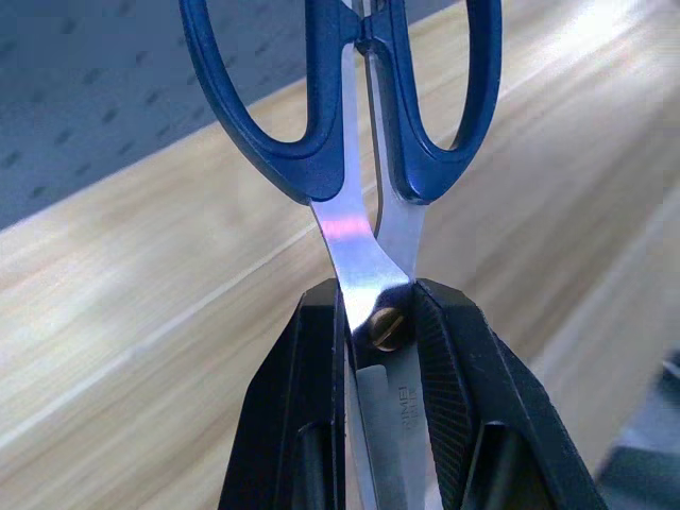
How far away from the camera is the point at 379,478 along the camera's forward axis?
0.319 ft

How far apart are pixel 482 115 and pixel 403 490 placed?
3.81 inches

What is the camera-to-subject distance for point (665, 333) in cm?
20.6

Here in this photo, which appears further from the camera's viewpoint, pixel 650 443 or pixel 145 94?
pixel 145 94

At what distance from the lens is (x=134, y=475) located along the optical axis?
15.3cm

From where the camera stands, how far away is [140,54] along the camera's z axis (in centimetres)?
21.5

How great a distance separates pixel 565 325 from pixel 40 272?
245mm

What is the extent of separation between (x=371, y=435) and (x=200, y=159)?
0.573 ft

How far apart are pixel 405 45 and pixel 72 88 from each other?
186mm

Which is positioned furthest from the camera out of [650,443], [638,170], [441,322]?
[638,170]

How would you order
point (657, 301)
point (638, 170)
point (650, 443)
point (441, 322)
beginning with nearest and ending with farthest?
1. point (441, 322)
2. point (650, 443)
3. point (657, 301)
4. point (638, 170)

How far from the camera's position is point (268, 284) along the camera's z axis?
0.193 meters

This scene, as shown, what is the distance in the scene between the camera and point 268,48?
10.45 inches

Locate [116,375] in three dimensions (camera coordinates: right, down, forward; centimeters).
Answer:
(-9.0, 4.8, 16.8)

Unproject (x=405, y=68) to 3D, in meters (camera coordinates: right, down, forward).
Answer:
(0.016, -0.045, 0.099)

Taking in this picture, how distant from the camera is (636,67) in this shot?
29.9cm

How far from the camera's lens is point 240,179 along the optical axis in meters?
0.218

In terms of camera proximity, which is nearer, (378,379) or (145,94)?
(378,379)

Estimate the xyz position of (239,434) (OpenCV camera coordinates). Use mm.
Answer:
(-14, 26, 61)

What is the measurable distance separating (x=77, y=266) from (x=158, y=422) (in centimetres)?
8.1

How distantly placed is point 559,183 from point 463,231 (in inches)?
2.91

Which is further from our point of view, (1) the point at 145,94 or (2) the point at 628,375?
(1) the point at 145,94

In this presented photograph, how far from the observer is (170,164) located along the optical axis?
0.709ft
